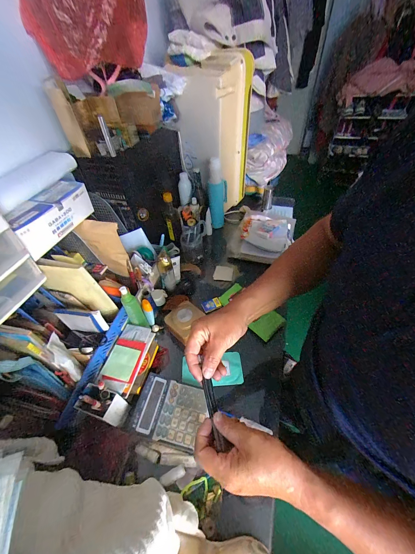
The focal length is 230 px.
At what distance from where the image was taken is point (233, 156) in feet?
3.232

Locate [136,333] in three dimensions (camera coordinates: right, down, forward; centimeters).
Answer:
(-19.9, 15.7, 63.9)

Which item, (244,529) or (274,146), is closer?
(244,529)

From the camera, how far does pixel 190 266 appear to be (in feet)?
2.976

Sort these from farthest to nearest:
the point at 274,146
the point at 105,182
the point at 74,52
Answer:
the point at 274,146 → the point at 105,182 → the point at 74,52

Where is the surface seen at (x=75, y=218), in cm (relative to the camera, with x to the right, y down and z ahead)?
(-34.4, -15.1, 59.5)

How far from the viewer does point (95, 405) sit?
0.475 meters

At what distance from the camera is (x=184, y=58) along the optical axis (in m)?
0.758

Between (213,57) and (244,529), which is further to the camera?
(213,57)

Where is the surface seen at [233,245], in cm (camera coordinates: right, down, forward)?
(10.9, -13.1, 96.0)

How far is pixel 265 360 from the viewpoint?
2.123 ft

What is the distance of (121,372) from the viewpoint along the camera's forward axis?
571mm

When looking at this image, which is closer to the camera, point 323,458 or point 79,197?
point 323,458

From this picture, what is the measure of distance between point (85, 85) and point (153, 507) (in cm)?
95.4

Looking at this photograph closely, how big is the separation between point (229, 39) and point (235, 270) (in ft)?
2.725

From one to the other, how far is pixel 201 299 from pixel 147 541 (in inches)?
23.01

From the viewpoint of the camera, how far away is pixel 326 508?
25.5 cm

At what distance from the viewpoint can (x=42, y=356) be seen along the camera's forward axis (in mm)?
477

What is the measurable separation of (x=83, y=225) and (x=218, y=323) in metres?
0.482

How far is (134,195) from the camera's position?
2.651 feet

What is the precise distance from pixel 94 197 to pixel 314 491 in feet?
2.700

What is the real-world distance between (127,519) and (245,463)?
0.655ft

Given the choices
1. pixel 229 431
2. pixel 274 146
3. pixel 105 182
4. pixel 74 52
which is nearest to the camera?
pixel 229 431
